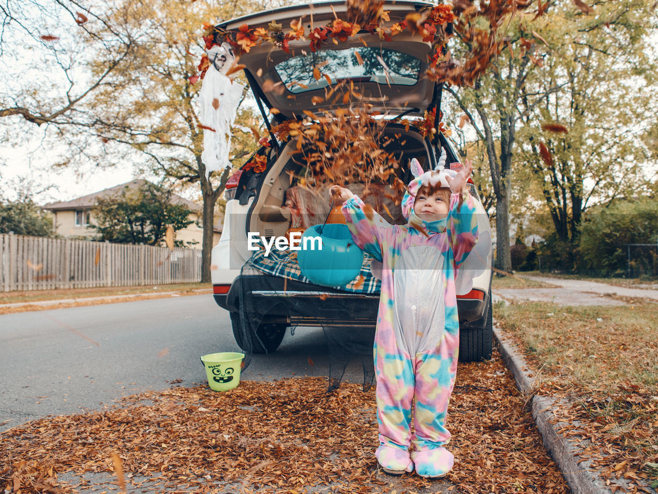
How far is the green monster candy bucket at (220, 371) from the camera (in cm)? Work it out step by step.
Edges: (200, 357), (244, 357)
Physical size ≈ 32.4 cm
Size in the image = 244 - 200 = 44 px
Focal length ≈ 480 px
Depth = focal length × physical size / size in the image = 480 × 32.4 / 44 = 353.5 cm
